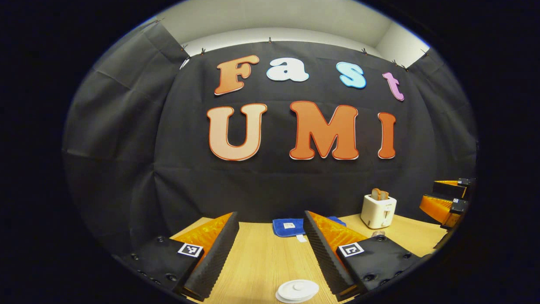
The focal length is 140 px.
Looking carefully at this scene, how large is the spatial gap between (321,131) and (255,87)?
0.422 metres

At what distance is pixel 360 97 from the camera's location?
0.606 m

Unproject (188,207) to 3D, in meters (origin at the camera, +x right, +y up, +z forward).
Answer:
(-0.454, -0.349, 0.628)

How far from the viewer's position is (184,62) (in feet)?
2.148

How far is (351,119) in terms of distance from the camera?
601 millimetres

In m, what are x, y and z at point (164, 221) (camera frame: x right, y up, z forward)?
(-0.608, -0.451, 0.531)

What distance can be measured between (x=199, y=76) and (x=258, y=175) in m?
0.755

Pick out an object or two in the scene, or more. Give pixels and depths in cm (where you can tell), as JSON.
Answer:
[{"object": "blue towel", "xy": [286, 226], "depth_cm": 57.0}, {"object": "lid", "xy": [297, 291]}, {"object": "table", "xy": [260, 261]}, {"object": "toaster", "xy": [378, 211], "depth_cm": 39.8}]

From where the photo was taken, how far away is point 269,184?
648 millimetres

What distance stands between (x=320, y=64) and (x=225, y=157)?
82.5 cm

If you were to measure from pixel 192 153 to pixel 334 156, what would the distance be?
708 mm

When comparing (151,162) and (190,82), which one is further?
(190,82)

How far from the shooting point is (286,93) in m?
0.652

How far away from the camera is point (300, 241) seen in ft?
1.511

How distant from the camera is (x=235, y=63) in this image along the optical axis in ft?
2.177

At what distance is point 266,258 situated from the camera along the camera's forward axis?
1.113 ft
